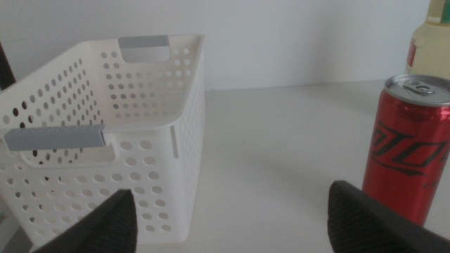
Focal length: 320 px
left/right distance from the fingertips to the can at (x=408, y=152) Estimate: 4.8 inches to the right.
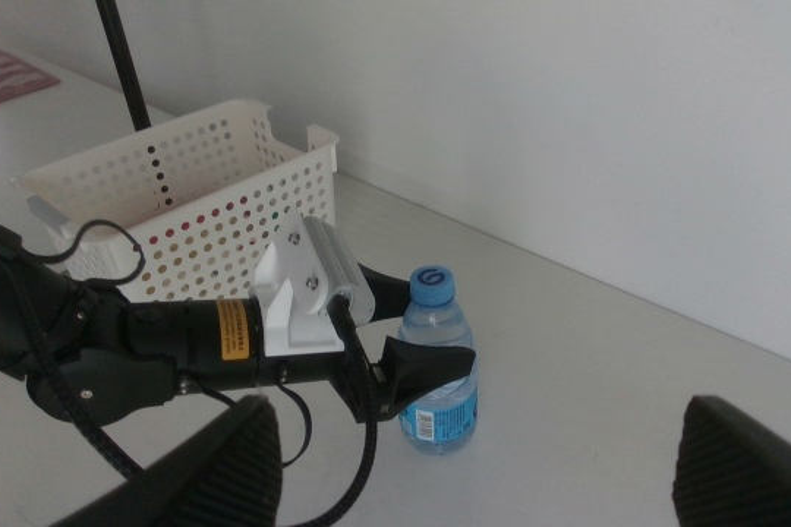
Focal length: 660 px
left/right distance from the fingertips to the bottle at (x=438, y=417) Estimate: 0.4 inches to the left.
